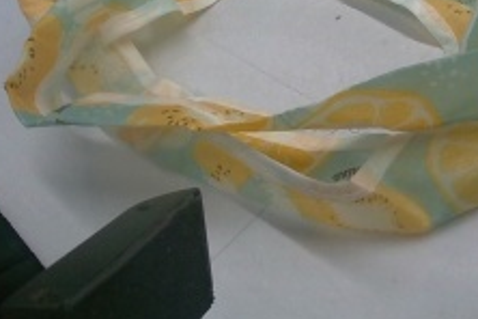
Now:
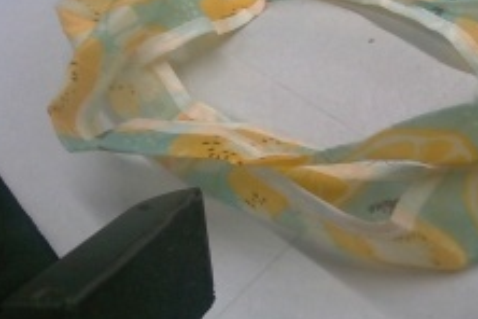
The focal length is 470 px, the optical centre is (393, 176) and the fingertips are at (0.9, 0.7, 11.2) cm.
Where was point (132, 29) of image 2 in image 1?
[92, 6]
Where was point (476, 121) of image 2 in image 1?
[434, 81]
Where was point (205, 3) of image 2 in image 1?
out of view
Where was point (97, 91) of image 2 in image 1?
[58, 70]
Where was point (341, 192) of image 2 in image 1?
[307, 164]
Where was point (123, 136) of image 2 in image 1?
[81, 109]
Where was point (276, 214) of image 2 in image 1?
[241, 185]
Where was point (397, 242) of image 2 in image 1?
[359, 204]
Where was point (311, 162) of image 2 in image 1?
[271, 127]
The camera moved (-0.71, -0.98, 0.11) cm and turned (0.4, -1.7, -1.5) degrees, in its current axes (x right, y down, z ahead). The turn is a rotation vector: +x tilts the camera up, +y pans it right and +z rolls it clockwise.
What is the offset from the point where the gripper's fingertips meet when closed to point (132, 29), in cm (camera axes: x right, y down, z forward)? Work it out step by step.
In image 1: (92, 6)
Lens distortion: small
With the camera's turn undone = (92, 6) rotated by (-0.4, 1.7, 1.5) degrees = (116, 5)
Parallax in y = 5 - 29 = -24 px
Pixels from centre = 5 - 176 = -171 px
Depth = (focal length × move down - pixels from centre × move ahead) / parallax = (470 × (-0.98) - (-171) × 0.11) / (-24) = (-460.6 - (-18.81)) / (-24) = -441.79 / (-24) = 18.4 cm
Right of the camera = (x - centre x) × depth / focal length = (132 - 393) × 18.4 / 470 = -10.2 cm
Down from the camera = (y - centre y) × depth / focal length = (29 - 176) × 18.4 / 470 = -5.8 cm
From the fingertips = (right, down, depth) - fingertips = (-10.2, -5.8, 18.4) - (0.9, 0.7, 11.2) = (-11.1, -6.5, 7.2) cm
Between the fingers? no
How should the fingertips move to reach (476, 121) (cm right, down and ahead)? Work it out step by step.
In image 1: (434, 81)
Lens distortion: small
With the camera's turn undone = (434, 81) rotated by (-0.4, 1.7, 1.5) degrees = (450, 85)
Parallax in y = 85 - 121 = -36 px
Pixels from centre = 85 - 176 = -91 px
Depth = (focal length × move down - pixels from centre × move ahead) / parallax = (470 × (-0.98) - (-91) × 0.11) / (-36) = (-460.6 - (-10.01)) / (-36) = -450.59 / (-36) = 12.5 cm
Right of the camera = (x - centre x) × depth / focal length = (476 - 393) × 12.5 / 470 = 2.2 cm
Down from the camera = (y - centre y) × depth / focal length = (121 - 176) × 12.5 / 470 = -1.5 cm
From the fingertips = (right, down, depth) - fingertips = (2.2, -1.5, 12.5) - (0.9, 0.7, 11.2) = (1.3, -2.2, 1.3) cm
Between the fingers? no
